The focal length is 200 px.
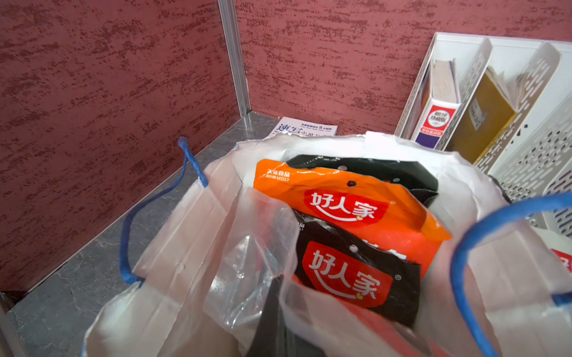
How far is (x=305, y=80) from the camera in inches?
23.72

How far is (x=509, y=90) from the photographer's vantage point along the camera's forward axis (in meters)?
0.32

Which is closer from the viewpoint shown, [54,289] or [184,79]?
[54,289]

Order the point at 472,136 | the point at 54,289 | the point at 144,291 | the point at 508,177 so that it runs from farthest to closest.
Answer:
the point at 508,177 → the point at 54,289 → the point at 472,136 → the point at 144,291

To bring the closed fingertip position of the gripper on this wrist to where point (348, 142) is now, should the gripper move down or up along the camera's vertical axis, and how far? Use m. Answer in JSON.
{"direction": "up", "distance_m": 0.081}

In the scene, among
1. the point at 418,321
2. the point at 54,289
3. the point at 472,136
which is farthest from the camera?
the point at 54,289

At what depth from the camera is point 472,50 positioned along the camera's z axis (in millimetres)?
367

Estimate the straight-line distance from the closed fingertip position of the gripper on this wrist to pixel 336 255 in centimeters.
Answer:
14.7

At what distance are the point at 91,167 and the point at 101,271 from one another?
0.20 meters

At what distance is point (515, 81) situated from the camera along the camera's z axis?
0.33 m

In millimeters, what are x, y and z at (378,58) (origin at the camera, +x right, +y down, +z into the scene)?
(227, -256, 474)

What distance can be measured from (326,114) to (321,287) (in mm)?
512

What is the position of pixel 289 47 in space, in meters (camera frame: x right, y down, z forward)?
(0.020, -0.335, 0.566)

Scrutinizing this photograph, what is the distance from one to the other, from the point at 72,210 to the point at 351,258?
1.852 ft

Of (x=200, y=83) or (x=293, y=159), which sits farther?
(x=200, y=83)

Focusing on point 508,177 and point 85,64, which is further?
point 508,177

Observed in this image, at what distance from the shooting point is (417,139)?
30.5cm

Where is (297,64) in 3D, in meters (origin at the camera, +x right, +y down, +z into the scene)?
(0.044, -0.300, 0.585)

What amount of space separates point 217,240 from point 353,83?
517 mm

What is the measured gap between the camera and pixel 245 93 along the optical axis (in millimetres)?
741

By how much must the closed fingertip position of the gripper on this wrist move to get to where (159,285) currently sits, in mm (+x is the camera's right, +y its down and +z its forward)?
(-80, 17, 35)

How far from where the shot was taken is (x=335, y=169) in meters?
0.19

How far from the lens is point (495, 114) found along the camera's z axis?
0.30 m

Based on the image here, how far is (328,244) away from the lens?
0.23m

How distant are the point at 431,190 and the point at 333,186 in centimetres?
9.4

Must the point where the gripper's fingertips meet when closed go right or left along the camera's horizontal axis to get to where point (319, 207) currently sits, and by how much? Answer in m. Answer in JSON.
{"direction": "right", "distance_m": 0.041}

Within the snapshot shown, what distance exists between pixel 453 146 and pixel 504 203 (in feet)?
1.00
